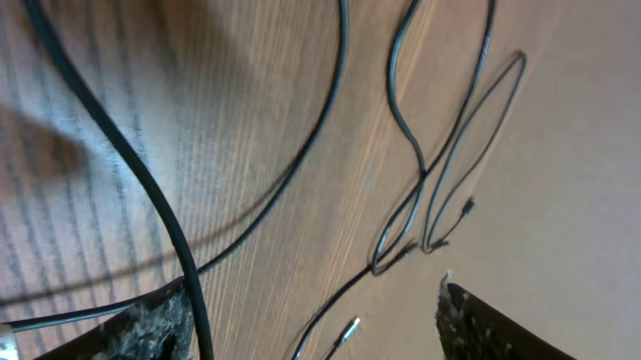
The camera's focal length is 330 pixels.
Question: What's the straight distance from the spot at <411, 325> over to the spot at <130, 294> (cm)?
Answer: About 71.2 cm.

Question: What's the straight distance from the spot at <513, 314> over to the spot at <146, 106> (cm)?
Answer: About 67.4 cm.

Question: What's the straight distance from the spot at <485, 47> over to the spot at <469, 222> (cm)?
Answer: About 38.1 cm.

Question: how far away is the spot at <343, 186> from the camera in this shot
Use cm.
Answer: 22.8 cm, roughly.

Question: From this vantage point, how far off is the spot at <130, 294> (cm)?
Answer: 13.8 cm from the camera.

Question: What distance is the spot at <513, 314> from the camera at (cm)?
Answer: About 57.9 cm from the camera.

